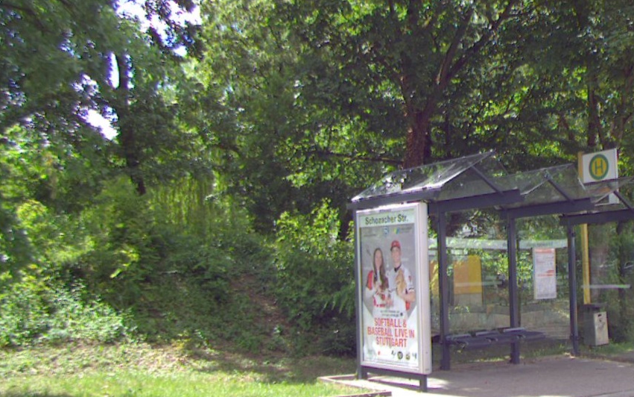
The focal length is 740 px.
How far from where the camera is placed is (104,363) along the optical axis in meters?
11.2

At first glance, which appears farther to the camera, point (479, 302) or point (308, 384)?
point (479, 302)

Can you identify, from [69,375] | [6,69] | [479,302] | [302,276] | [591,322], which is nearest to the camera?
[6,69]

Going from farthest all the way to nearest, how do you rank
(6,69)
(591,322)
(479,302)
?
(479,302) > (591,322) > (6,69)

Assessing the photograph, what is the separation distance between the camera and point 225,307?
45.6ft

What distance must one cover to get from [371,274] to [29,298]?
5.90 metres

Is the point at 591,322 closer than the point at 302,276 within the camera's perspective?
Yes

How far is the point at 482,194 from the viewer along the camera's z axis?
10035 millimetres

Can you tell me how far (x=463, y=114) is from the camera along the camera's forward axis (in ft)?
55.9

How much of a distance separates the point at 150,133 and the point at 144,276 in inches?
266

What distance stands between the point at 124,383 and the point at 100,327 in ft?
7.66

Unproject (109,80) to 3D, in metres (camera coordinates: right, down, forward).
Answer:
(-1.82, -1.00, 7.14)

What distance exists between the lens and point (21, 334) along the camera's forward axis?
38.0ft

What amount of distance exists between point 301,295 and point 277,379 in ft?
10.5

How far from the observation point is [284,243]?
16.8m

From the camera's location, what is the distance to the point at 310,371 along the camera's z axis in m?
11.5

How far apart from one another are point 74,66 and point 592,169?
363 inches

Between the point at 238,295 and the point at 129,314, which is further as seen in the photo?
the point at 238,295

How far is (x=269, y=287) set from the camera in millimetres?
14962

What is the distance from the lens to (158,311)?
13.1 meters

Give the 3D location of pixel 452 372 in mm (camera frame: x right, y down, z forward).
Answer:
(1916, 2364, 10209)

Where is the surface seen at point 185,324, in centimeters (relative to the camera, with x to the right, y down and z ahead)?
(-219, 206, 1287)

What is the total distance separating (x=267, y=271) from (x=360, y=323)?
6.31 m
